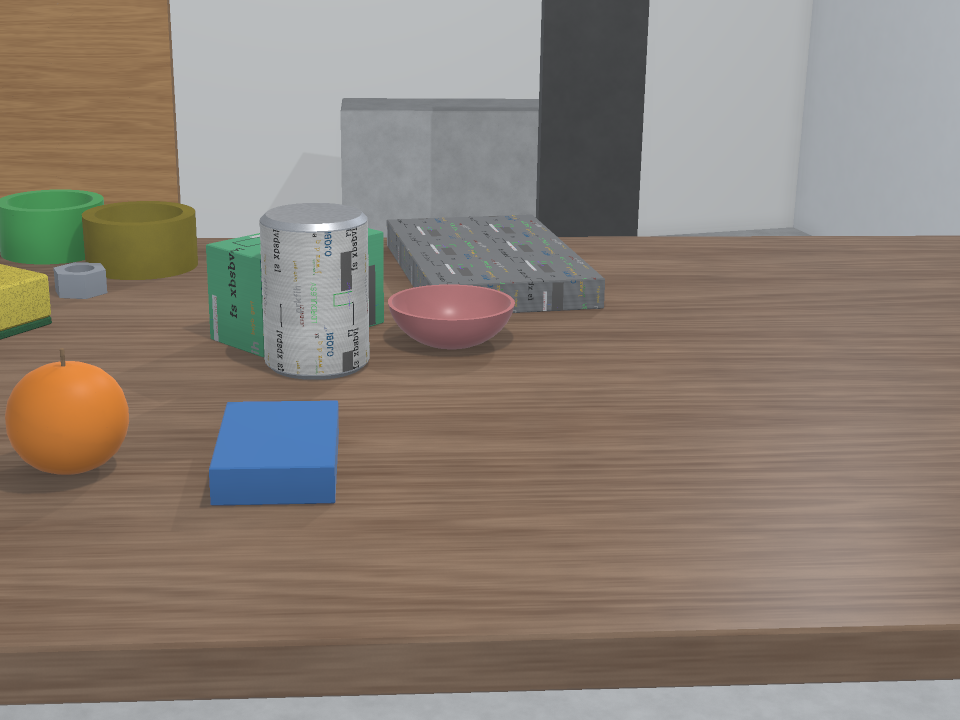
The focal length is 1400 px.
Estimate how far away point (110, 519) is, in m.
0.750
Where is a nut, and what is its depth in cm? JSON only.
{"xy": [80, 280], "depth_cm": 113.9}
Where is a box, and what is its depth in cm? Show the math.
Position in the image: (276, 454)
Opposite edges: (213, 453), (337, 453)
Apparent span = 337 − 213 = 124 px
True span ≈ 6.9 cm
Distance from the camera = focal length × true span / apparent span = 1400 × 6.9 / 124 = 77.9 cm
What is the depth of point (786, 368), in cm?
100.4
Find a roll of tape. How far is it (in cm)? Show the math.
Position in the image: (141, 240)
Opposite edges: (84, 243), (196, 237)
Apparent span = √((196 − 84)² + (243 − 237)²) = 112 px
True span ≈ 9.5 cm
Distance from the camera = focal length × true span / apparent span = 1400 × 9.5 / 112 = 118.8 cm
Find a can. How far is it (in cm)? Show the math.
Position in the image: (315, 290)
Opposite edges: (313, 203), (316, 379)
Apparent span = √((316 − 313)² + (379 − 203)²) = 176 px
True span ≈ 12.3 cm
Distance from the camera = focal length × true span / apparent span = 1400 × 12.3 / 176 = 97.8 cm
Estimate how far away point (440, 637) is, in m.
0.638
